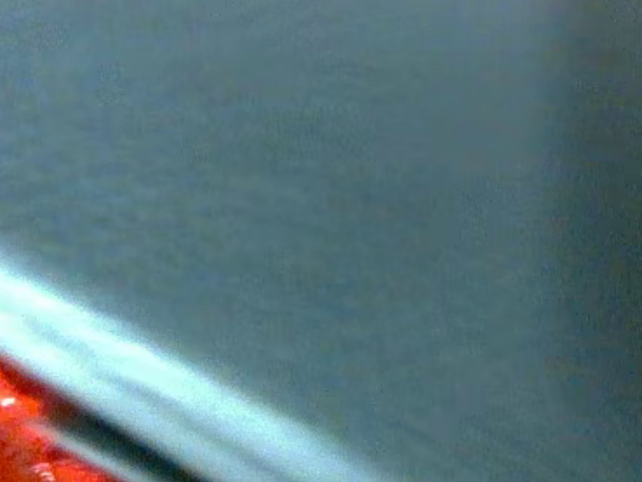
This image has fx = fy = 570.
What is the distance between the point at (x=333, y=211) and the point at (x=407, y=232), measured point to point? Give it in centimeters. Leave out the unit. 1.3
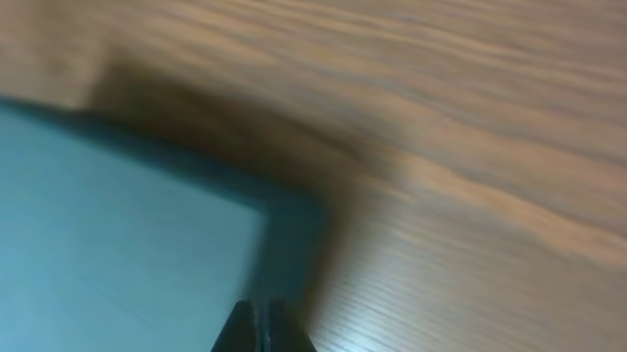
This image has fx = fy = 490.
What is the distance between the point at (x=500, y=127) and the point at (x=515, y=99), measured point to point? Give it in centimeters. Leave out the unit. 1.5
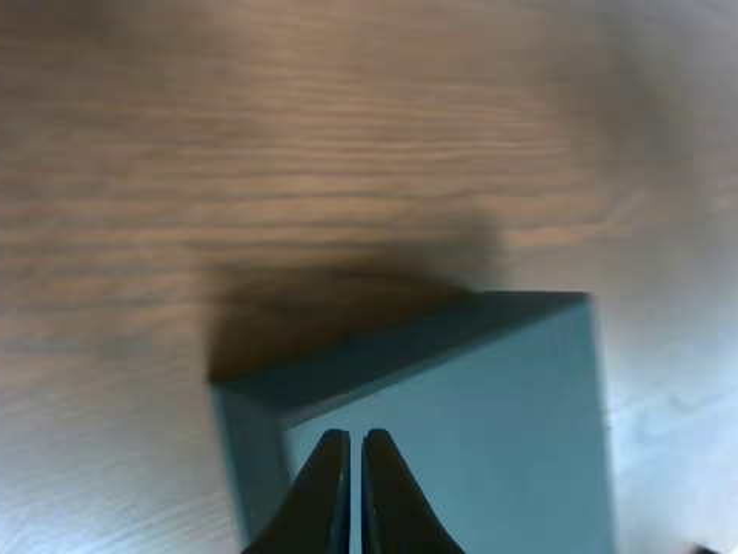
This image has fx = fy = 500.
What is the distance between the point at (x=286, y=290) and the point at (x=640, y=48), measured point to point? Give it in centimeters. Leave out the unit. 45.2
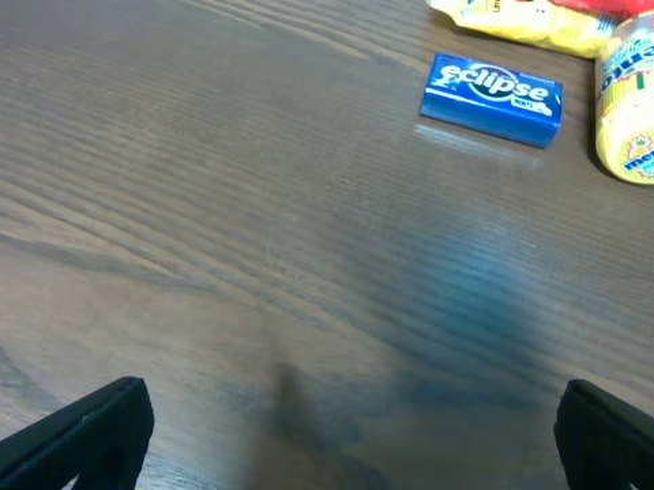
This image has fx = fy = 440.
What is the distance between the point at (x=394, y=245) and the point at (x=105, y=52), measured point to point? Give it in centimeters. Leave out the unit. 21.3
